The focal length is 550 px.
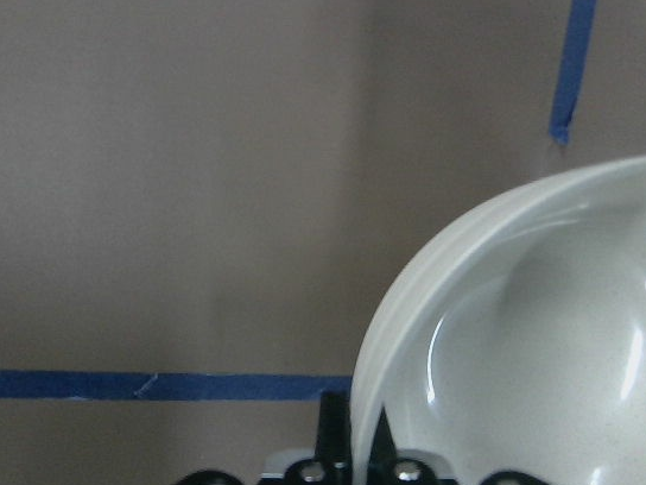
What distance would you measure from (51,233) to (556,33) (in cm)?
18.4

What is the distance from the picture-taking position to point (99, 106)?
167mm

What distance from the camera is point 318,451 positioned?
4.96 inches

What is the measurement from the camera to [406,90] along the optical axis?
187 millimetres

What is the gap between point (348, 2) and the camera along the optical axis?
17.7 cm

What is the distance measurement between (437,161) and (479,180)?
1.8 cm

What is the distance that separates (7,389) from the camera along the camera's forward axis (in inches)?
7.00

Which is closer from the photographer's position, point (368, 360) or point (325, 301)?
point (368, 360)

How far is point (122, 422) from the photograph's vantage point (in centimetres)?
18.9

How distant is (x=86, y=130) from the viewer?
6.59 inches

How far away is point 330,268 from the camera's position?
7.64 inches

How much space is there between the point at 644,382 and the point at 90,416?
7.40 inches

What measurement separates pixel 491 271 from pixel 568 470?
0.077 m

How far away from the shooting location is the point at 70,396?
18.3 cm

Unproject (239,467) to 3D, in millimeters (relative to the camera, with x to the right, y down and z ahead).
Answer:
(-31, 82, 202)

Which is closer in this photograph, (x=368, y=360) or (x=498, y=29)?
(x=368, y=360)

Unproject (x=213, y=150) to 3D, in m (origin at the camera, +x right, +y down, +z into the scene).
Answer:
(-0.036, -0.030, 0.177)

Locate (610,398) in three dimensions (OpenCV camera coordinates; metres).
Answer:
(0.099, 0.054, 0.195)

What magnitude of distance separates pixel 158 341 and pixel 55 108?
82mm

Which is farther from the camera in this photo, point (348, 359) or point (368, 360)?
point (348, 359)

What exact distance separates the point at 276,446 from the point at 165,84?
0.132 metres
